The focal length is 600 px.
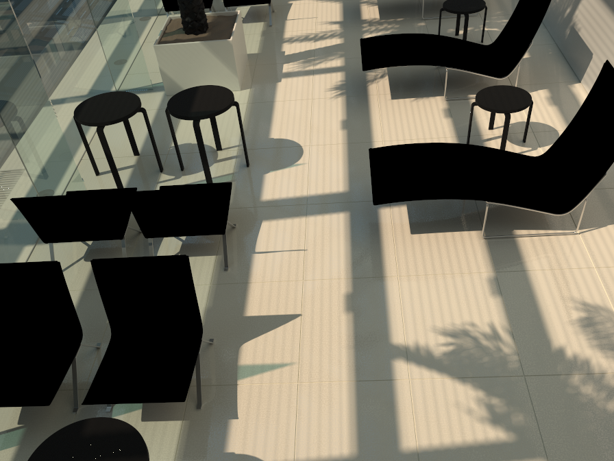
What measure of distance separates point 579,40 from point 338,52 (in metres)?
3.13

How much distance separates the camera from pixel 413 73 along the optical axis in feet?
27.0

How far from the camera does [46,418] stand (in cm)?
424

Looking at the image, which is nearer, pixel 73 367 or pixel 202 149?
pixel 73 367

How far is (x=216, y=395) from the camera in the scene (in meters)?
4.28

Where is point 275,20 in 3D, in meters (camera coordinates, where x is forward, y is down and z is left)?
(10.18, -3.26, 0.50)

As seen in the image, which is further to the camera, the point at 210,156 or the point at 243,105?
the point at 243,105

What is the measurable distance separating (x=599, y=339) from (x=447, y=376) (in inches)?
47.5

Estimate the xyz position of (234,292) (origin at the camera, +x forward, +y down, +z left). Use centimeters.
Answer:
(516, 54, 63)

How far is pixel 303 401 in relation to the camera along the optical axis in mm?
4172

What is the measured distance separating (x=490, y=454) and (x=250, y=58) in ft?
22.7

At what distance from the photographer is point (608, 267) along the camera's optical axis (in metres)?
5.02

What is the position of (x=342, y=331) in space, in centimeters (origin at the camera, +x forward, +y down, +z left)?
(469, 80, -29)

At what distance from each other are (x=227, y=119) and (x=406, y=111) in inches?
85.8

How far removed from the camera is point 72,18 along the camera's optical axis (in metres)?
7.41

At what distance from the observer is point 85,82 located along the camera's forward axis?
7.57 metres

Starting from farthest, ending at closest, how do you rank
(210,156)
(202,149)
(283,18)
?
(283,18)
(210,156)
(202,149)

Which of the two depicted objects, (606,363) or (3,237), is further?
(3,237)

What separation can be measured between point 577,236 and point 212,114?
3.60 metres

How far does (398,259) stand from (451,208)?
0.91 metres

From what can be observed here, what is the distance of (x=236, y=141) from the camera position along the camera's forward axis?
7239 mm

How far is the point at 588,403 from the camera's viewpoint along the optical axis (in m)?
3.96

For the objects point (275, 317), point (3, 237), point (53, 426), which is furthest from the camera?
point (3, 237)
